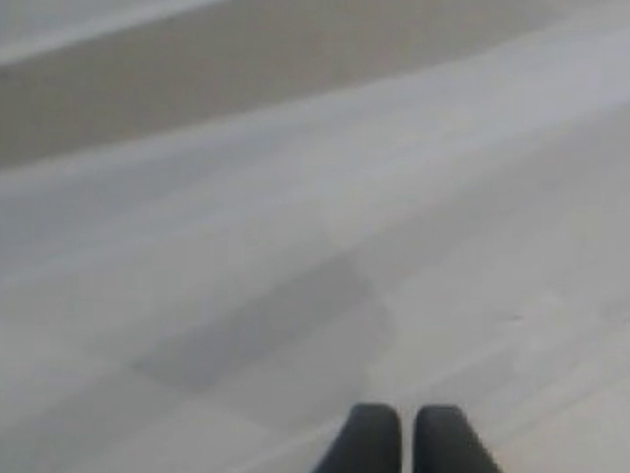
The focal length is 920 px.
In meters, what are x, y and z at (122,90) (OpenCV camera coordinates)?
(-0.067, -0.051, 0.338)

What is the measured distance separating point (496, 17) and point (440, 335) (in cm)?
17.4

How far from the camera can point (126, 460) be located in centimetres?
23.6

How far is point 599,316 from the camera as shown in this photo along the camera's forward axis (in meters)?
0.27

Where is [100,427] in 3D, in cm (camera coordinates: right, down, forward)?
(-5.4, 4.9, 24.3)

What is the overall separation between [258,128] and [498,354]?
0.412ft

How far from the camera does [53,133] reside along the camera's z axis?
0.32m

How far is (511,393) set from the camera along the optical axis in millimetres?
251

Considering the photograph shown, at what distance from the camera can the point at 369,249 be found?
29.3 cm

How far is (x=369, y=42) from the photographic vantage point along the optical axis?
0.37m

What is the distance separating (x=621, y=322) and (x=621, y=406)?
0.103 feet

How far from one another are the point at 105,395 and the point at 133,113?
116 mm

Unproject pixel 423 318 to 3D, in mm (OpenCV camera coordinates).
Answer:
(32, 25, 272)

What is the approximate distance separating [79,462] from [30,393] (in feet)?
0.09

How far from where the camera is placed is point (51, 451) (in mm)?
238

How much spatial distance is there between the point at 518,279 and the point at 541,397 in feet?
0.15

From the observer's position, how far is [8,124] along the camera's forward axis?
324 millimetres

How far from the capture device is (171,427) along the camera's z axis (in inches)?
9.58
